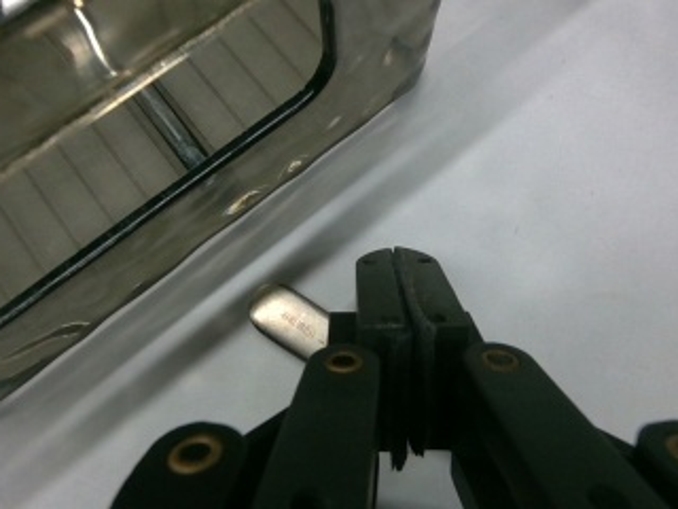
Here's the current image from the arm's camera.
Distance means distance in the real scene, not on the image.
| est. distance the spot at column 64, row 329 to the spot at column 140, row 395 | 1 inch |
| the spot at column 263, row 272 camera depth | 5 inches |
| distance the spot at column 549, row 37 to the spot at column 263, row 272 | 4 inches |
